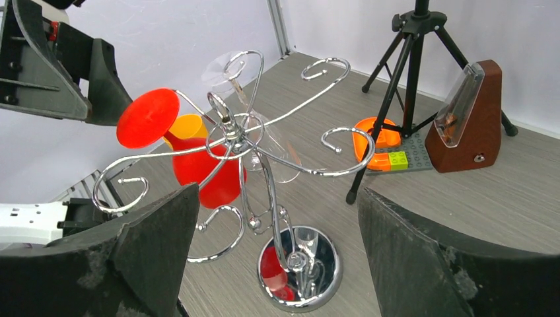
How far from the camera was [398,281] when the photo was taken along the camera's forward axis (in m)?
0.096

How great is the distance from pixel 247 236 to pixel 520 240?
1.511 feet

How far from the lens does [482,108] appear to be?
0.457m

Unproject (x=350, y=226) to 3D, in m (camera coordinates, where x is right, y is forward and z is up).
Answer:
(0.128, 0.527, -0.123)

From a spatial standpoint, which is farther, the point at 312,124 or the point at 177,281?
the point at 312,124

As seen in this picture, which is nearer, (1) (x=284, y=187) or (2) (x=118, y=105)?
(2) (x=118, y=105)

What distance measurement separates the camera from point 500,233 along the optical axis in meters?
0.460

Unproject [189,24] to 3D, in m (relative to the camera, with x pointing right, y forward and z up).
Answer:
(-0.258, 0.792, 0.376)

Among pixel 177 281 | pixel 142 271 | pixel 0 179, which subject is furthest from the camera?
pixel 0 179

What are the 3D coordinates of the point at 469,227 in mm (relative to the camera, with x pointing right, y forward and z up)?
(317, 477, -115)

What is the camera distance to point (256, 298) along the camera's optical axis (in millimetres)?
479

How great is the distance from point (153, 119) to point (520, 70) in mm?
661

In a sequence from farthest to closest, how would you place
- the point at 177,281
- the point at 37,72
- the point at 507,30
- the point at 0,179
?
the point at 0,179 → the point at 507,30 → the point at 37,72 → the point at 177,281

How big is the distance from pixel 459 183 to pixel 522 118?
22.4 cm

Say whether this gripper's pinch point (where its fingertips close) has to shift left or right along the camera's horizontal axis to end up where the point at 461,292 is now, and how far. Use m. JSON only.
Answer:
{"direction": "right", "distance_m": 0.043}

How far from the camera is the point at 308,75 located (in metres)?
0.887

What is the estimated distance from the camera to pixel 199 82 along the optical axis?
891 mm

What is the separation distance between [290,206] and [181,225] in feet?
1.537

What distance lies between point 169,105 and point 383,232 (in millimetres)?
247

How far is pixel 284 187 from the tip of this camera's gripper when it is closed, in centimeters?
47.2

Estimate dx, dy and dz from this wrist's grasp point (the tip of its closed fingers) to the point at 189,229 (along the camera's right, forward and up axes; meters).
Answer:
(-0.040, -0.015, -0.016)

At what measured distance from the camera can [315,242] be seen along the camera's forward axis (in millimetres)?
500

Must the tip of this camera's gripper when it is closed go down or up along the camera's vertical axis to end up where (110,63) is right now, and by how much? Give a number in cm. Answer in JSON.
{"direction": "up", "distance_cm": 13.0}

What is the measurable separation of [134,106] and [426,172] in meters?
0.522

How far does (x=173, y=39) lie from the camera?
78.1 cm

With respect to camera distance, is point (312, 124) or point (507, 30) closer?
point (507, 30)

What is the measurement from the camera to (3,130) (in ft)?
2.061
